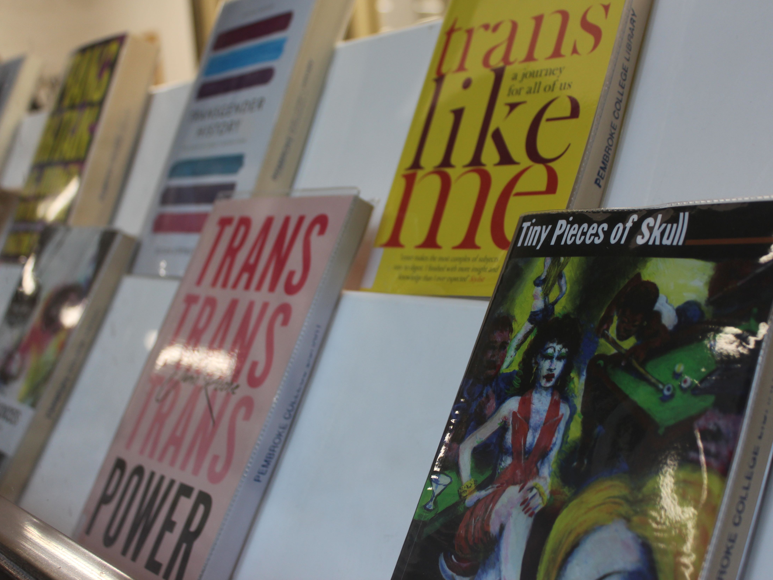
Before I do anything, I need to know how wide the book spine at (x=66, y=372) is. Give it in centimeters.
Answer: Width-wise, the book spine at (x=66, y=372) comes in at 1.6 cm.
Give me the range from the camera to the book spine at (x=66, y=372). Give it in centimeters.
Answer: The book spine at (x=66, y=372) lies at roughly 56.9 cm from the camera.
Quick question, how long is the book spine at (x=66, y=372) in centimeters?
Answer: Judging from the image, the book spine at (x=66, y=372) is about 19.0 cm long.
